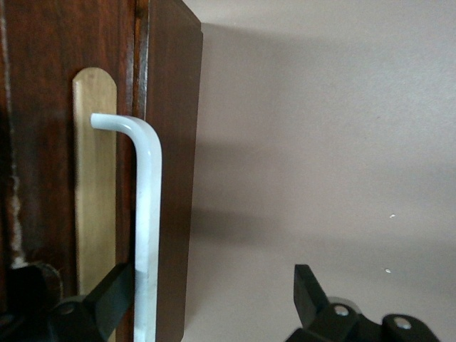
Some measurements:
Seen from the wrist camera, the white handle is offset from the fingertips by 1.1 in left.
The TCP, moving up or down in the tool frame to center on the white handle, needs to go 3.2 in up.
